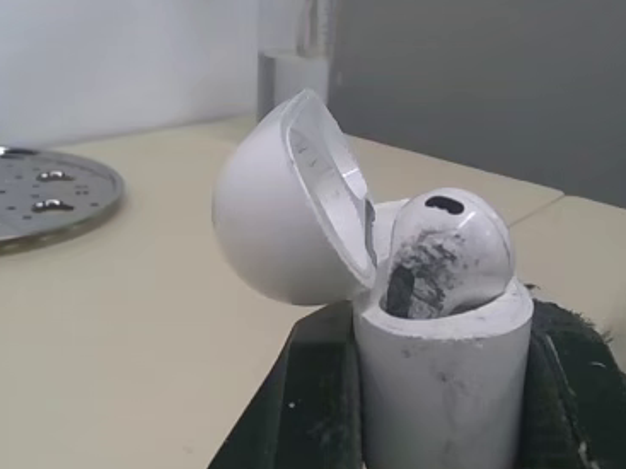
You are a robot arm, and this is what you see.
If someone accidentally deleted half the image and the earbud at (451, 253) survived, which half went, right or left?
[A] left [B] right
A
If you covered the left half of this photo with your hand, would most of the earbud at (451, 253) still be visible?
[A] no [B] yes
B
